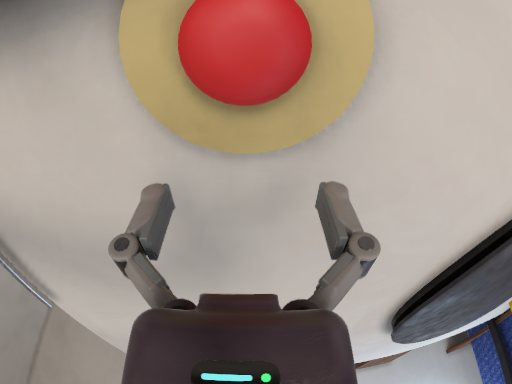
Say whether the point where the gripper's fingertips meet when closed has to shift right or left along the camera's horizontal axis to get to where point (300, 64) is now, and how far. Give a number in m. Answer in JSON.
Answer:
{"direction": "right", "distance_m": 0.025}

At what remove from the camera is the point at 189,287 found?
1.017 feet

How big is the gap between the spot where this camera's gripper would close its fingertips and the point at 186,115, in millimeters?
58

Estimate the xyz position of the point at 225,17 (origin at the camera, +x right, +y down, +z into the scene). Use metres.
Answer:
(-0.012, -0.069, 0.084)

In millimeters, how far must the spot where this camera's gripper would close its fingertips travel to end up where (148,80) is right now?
82

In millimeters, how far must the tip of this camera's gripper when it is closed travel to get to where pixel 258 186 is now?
79

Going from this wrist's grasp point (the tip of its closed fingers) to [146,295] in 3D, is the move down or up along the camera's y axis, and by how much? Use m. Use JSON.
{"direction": "down", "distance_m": 0.034}

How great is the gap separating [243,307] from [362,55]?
0.13m

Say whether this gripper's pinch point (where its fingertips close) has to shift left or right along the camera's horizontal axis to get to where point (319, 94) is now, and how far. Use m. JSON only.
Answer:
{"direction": "right", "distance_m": 0.041}

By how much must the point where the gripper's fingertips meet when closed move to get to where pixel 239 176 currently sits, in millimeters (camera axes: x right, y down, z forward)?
(-7, -13, 71)

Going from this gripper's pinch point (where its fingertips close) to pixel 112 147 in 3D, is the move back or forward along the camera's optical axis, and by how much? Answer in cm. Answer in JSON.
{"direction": "forward", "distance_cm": 5.0}

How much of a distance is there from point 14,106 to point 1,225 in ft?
0.77

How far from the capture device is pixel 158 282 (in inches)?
2.99

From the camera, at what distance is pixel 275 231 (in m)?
0.23

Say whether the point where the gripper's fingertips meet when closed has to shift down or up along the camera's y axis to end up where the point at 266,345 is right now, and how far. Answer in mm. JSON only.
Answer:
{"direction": "down", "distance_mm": 33}

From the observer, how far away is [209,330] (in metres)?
0.05

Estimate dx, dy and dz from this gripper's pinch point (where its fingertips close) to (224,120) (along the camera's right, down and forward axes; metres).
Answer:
(-0.012, -0.041, 0.019)

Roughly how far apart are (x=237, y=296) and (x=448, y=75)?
194 mm

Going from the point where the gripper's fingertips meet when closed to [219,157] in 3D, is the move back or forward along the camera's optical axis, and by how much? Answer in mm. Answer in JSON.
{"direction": "forward", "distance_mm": 60}

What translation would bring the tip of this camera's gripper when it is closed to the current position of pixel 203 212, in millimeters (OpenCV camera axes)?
(-40, 17, 97)
